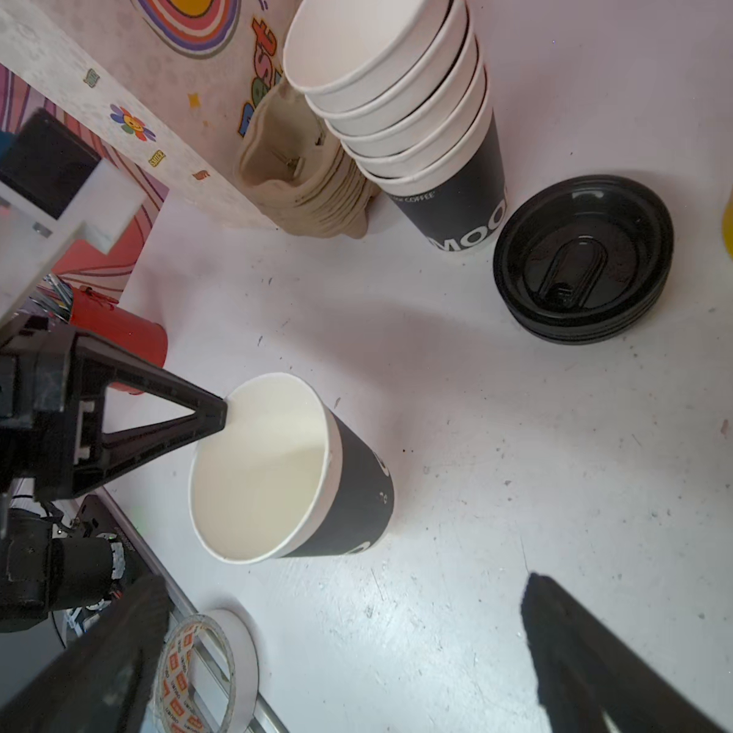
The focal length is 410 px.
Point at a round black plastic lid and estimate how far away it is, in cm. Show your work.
Position in the image: (585, 242)
Opposite edges: (583, 176), (583, 343)
Apparent size = 343 - 176 = 167 px
Real size ~ 9.6 cm
Distance = focal length * real size / apparent size = 410 * 9.6 / 167 = 23.6 cm
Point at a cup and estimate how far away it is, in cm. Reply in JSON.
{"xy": [259, 499], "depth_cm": 24.4}
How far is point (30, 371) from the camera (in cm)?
15.5
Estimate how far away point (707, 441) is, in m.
0.222
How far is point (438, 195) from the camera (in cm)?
26.4
